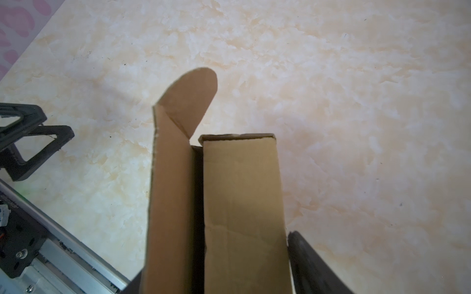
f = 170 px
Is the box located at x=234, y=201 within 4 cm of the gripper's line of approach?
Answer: Yes.
